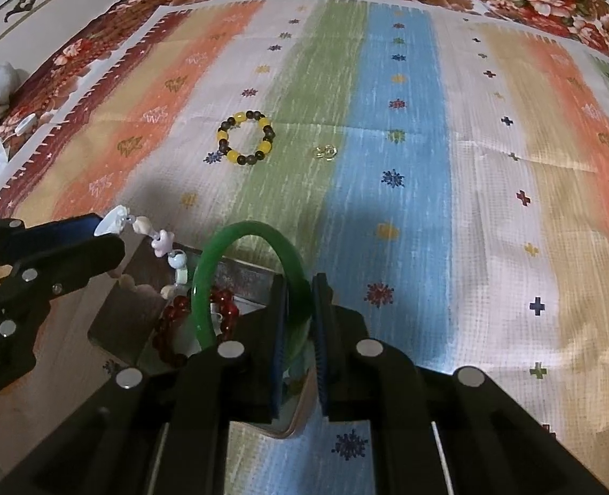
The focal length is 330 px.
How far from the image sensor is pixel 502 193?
28.3cm

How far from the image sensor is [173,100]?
40.6cm

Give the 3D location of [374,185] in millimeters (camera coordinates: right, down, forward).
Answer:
(66, -58, 303)

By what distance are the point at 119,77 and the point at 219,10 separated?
0.27 meters

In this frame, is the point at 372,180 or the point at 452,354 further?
the point at 372,180

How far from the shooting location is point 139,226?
0.14 metres

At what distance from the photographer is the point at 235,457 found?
0.19 meters

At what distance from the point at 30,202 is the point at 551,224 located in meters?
0.63

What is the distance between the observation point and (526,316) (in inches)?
8.78

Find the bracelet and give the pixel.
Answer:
[162, 244]

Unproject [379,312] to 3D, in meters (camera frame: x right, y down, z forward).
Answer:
(0.057, 0.051, 0.245)

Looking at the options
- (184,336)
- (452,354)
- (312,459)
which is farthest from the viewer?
(184,336)

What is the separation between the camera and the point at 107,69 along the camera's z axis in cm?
49.8

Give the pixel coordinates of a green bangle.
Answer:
[210, 264]

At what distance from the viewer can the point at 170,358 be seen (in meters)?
0.23

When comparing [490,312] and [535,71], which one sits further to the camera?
[535,71]

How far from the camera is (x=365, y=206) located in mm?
293

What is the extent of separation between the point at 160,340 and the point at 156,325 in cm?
1.3

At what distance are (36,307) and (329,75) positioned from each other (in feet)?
1.38
